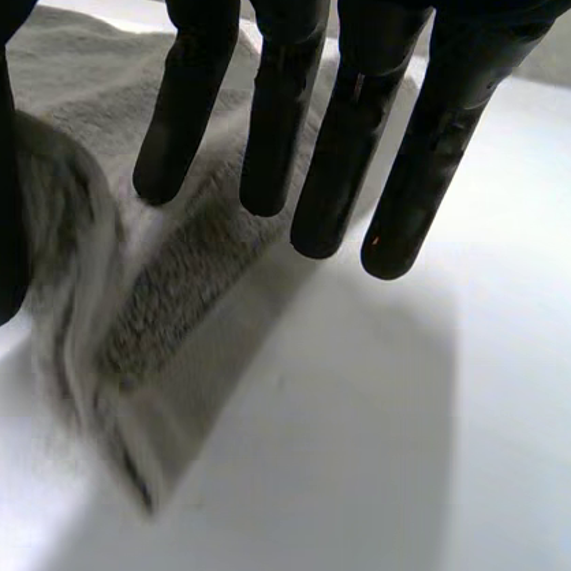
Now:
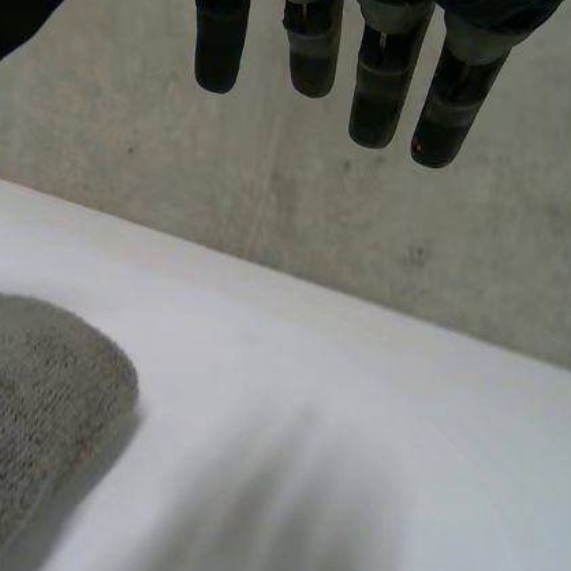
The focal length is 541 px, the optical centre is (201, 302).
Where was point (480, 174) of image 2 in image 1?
out of view
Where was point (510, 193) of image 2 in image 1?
out of view
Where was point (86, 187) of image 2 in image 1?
out of view
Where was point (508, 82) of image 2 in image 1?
out of view
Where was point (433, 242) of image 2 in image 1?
out of view
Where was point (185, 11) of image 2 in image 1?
out of view
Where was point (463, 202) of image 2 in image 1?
out of view
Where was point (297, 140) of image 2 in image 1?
out of view
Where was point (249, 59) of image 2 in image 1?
out of view
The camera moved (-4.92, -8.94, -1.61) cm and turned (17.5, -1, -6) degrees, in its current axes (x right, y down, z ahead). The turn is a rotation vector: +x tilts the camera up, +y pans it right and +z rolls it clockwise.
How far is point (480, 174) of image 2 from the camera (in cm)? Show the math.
In image 1: out of view, so can't triangulate
Depth by eye ≈ 58.7 cm
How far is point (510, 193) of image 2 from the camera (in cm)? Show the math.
In image 1: out of view, so can't triangulate
Depth by eye ≈ 57.8 cm
